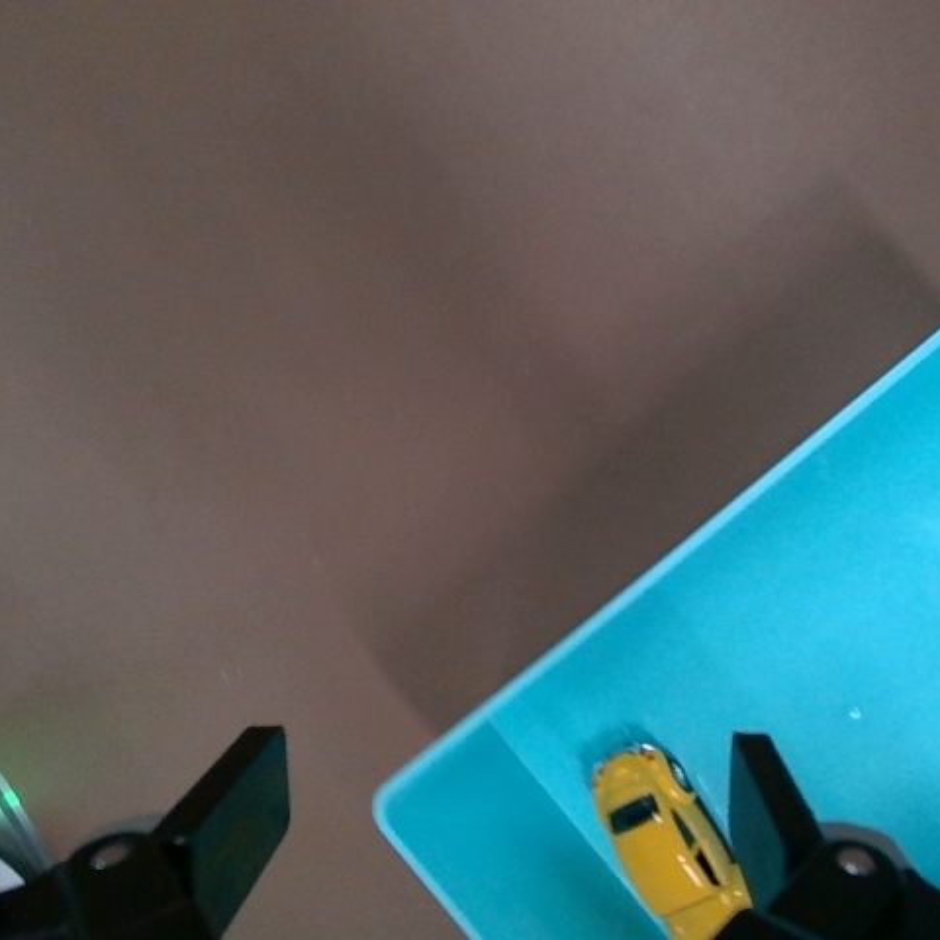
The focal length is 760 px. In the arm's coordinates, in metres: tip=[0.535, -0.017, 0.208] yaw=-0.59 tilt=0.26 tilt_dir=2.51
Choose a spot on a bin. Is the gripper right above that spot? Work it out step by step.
Bin: pixel (872, 588)
Where the gripper would land: (648, 552)
Error right in the image ≈ 0.101 m
Error up in the image ≈ -0.012 m
Image right, in the arm's axes = (cos(yaw), sin(yaw)) = (cos(-0.59), sin(-0.59)) = (0.831, -0.556)
Image up, in the arm's axes = (-sin(yaw), cos(yaw)) = (0.556, 0.831)
Move = error right × image right + error up × image up = 0.101 × (0.831, -0.556) + (-0.012) × (0.556, 0.831) = (0.077, -0.066) m
Target = tip + move = (0.535, -0.017) + (0.077, -0.066) = (0.612, -0.083) m
Distance to move = √(0.077² + (-0.066)²) = 0.101 m
Lined up (within 0.02 m)? 0.101 ≥ 0.02, so no
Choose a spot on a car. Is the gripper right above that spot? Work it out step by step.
Car: pixel (670, 843)
Where the gripper would land: (648, 552)
Error right in the image ≈ 0.014 m
Error up in the image ≈ -0.128 m
Image right, in the arm's axes = (cos(yaw), sin(yaw)) = (cos(-0.59), sin(-0.59)) = (0.831, -0.556)
Image up, in the arm's axes = (-sin(yaw), cos(yaw)) = (0.556, 0.831)
Move = error right × image right + error up × image up = 0.014 × (0.831, -0.556) + (-0.128) × (0.556, 0.831) = (-0.060, -0.114) m
Target = tip + move = (0.535, -0.017) + (-0.060, -0.114) = (0.475, -0.131) m
Distance to move = √((-0.060)² + (-0.114)²) = 0.129 m
Lined up (within 0.02 m)? 0.129 ≥ 0.02, so no
